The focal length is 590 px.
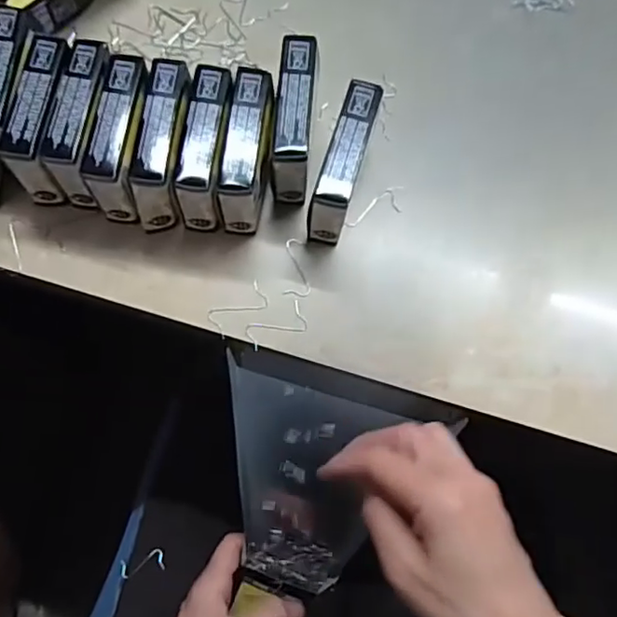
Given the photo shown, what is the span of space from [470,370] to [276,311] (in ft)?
0.388

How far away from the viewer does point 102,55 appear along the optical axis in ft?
1.075

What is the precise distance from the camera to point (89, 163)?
308 millimetres

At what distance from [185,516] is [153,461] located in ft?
0.255

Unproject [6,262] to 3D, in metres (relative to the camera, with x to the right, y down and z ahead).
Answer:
(-0.177, -0.025, 0.341)

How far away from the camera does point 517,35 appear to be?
417 millimetres

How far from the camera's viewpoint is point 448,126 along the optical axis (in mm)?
394

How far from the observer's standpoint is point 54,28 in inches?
15.13

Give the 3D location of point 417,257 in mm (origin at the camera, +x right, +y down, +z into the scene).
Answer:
(65, -28, 369)

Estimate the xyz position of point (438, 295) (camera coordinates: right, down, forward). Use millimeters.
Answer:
(77, -5, 364)

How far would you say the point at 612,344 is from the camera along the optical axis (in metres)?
0.360

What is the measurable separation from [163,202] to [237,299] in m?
0.069

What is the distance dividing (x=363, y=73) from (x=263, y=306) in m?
0.172

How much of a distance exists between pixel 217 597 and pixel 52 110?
30.9 centimetres

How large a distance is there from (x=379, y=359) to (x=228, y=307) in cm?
9.4

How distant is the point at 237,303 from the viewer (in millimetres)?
351

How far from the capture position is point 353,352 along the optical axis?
0.351 metres

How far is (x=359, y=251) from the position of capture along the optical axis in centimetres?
36.7
